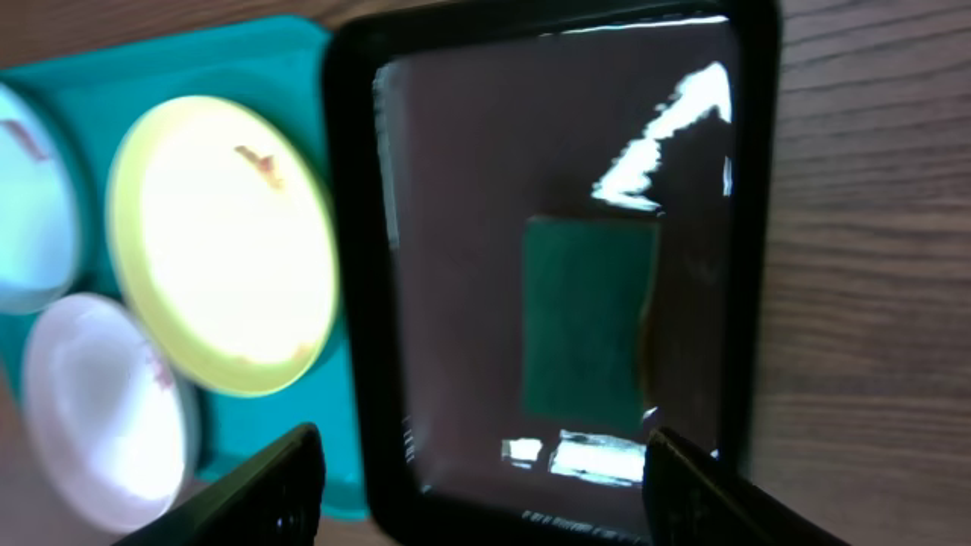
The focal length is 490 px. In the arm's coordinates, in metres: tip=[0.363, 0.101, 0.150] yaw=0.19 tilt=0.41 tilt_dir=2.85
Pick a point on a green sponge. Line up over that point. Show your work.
Green sponge: at (587, 257)
Spot straight below the gripper: (588, 286)
Gap right in the image ~ -0.001 m
Gap up in the image ~ 0.012 m
Image right, in the arm's axes = (cos(yaw), sin(yaw)) = (cos(0.19), sin(0.19)) = (0.982, 0.189)
Image up, in the arm's axes = (-sin(yaw), cos(yaw)) = (-0.189, 0.982)
Move = gap right * image right + gap up * image up = -0.001 * (0.982, 0.189) + 0.012 * (-0.189, 0.982) = (-0.003, 0.012) m
Goal = tip + move = (0.363, 0.101) + (-0.003, 0.012) = (0.360, 0.113) m
Distance to move = sqrt((-0.003)**2 + 0.012**2) = 0.012 m
Lined up before the move (within 0.02 m)? 0.012 < 0.02, so yes
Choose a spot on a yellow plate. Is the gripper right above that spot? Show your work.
Yellow plate: at (220, 232)
Spot straight below the gripper: (588, 286)
Gap right in the image ~ -0.242 m
Gap up in the image ~ 0.003 m
Image right, in the arm's axes = (cos(yaw), sin(yaw)) = (cos(0.19), sin(0.19)) = (0.982, 0.189)
Image up, in the arm's axes = (-sin(yaw), cos(yaw)) = (-0.189, 0.982)
Move = gap right * image right + gap up * image up = -0.242 * (0.982, 0.189) + 0.003 * (-0.189, 0.982) = (-0.238, -0.043) m
Goal = tip + move = (0.363, 0.101) + (-0.238, -0.043) = (0.125, 0.058) m
Distance to move = sqrt((-0.238)**2 + (-0.043)**2) = 0.242 m
Lined up (within 0.02 m)? 0.242 >= 0.02, so no
